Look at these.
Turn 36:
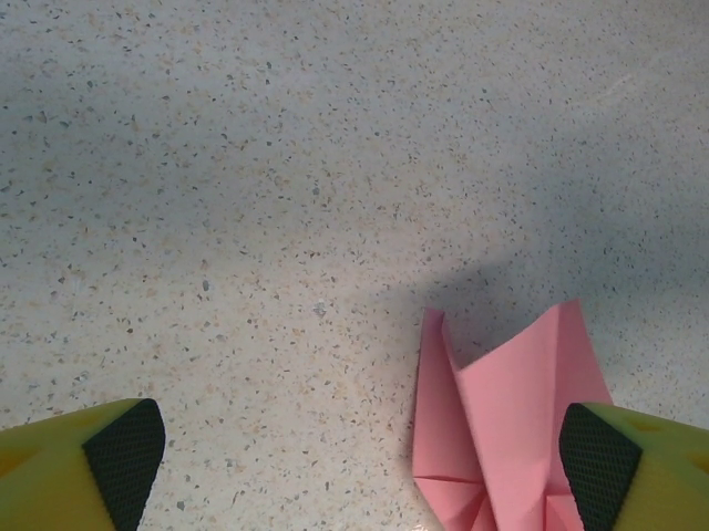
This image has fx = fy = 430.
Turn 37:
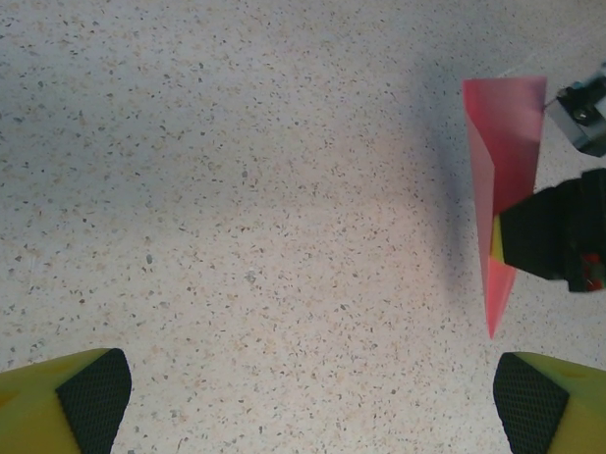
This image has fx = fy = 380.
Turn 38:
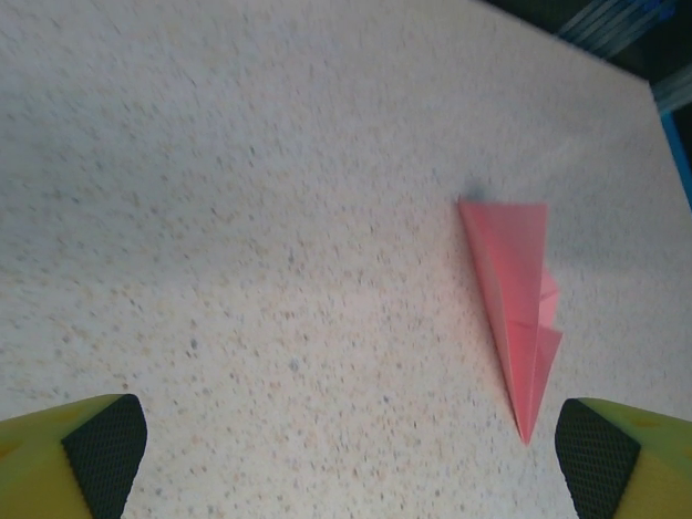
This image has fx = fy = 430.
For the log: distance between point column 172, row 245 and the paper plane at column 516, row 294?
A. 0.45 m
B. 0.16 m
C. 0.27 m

C. 0.27 m

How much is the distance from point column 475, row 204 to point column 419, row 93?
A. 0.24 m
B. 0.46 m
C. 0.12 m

C. 0.12 m

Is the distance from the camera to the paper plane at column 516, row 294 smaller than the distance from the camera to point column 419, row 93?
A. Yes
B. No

A. Yes

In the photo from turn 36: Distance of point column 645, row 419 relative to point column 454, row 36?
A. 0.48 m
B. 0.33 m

B. 0.33 m

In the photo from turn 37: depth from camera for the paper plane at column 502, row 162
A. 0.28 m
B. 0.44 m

A. 0.28 m

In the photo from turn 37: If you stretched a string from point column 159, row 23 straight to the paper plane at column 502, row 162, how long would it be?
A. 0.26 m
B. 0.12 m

A. 0.26 m

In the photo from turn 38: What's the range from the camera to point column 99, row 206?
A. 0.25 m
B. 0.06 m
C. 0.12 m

A. 0.25 m

